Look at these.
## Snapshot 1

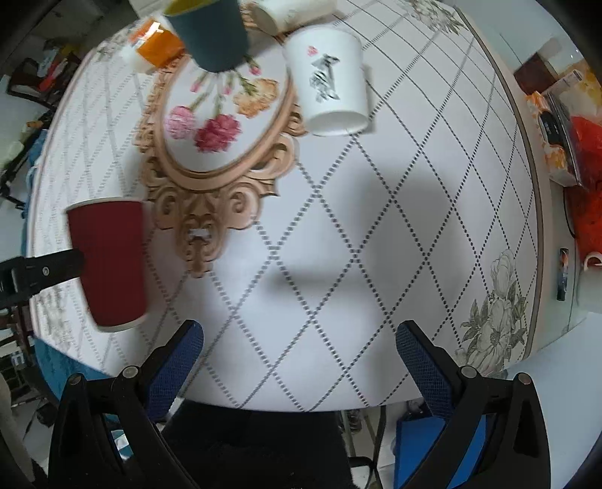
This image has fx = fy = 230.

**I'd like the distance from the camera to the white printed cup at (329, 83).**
14.2 cm

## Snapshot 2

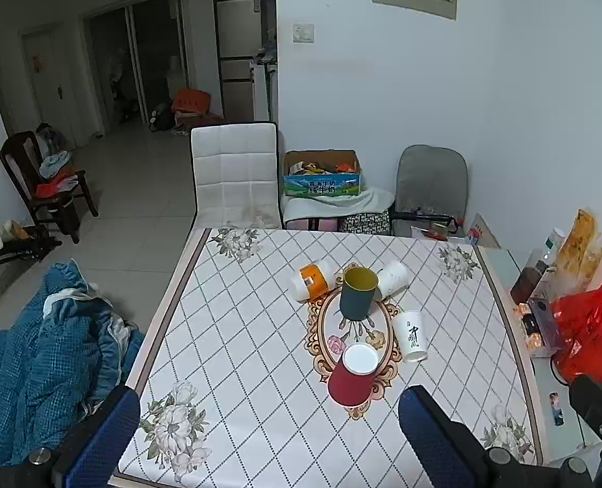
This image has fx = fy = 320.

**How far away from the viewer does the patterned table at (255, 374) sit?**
60.4 cm

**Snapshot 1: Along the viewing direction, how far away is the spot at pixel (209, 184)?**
20.6 cm

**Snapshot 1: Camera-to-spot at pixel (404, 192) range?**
20.0 cm

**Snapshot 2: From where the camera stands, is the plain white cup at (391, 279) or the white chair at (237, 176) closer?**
The plain white cup

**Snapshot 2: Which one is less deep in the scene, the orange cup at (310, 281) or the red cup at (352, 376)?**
The red cup

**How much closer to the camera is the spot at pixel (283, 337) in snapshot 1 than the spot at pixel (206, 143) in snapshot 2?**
127.2 cm

